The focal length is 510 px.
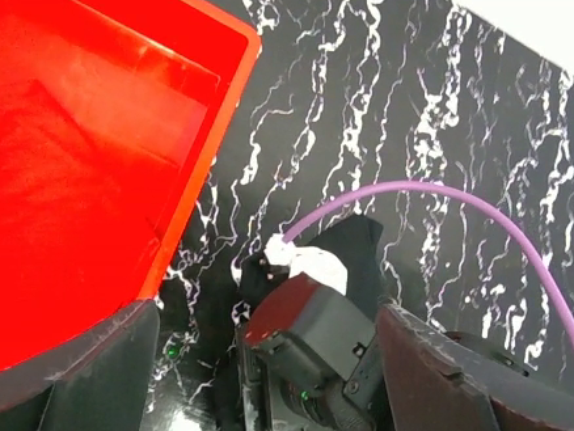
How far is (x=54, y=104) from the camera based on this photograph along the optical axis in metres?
0.483

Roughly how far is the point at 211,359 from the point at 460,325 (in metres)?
0.309

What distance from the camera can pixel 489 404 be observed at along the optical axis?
7.6cm

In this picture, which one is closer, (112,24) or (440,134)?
(112,24)

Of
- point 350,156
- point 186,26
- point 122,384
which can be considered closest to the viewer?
point 122,384

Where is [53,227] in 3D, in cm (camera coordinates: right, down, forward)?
(-20.7, 1.1, 44.5)

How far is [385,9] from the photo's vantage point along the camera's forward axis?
726 mm

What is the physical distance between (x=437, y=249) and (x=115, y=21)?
1.479 feet

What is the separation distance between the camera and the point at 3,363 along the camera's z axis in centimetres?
39.3

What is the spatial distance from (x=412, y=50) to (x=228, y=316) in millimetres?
455

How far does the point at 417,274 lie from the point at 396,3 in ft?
1.279

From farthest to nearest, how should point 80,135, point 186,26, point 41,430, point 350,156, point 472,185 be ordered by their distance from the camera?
point 472,185, point 350,156, point 186,26, point 80,135, point 41,430

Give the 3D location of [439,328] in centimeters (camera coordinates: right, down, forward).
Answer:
(18.0, 13.4, 60.0)

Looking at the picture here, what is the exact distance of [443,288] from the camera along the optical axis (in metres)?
0.619

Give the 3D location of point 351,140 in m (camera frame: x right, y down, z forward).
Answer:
(0.079, -0.090, 0.634)

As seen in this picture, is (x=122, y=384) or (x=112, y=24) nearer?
(x=122, y=384)

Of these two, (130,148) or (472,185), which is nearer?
(130,148)

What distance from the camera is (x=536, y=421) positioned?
2.54 inches

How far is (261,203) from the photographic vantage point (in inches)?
22.08

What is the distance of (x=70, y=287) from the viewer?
17.11 inches

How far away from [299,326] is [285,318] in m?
0.015

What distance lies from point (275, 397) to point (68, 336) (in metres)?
0.184

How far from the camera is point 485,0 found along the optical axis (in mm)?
781
